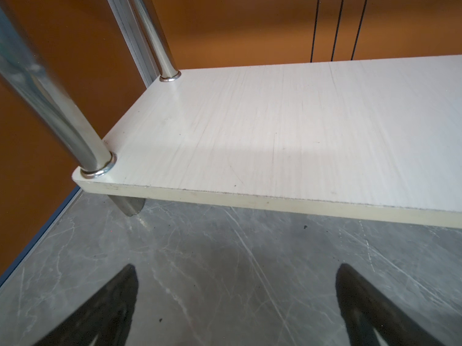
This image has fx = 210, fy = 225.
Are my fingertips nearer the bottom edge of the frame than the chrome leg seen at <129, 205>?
Yes.
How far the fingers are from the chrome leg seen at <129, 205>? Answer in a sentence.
The chrome leg seen at <129, 205> sits 16.4cm from the gripper's fingertips.
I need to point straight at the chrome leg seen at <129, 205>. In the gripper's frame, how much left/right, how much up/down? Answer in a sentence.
The alignment correction needed for the chrome leg seen at <129, 205> in the end effector's frame is 11.0cm to the left and 4.9cm down.
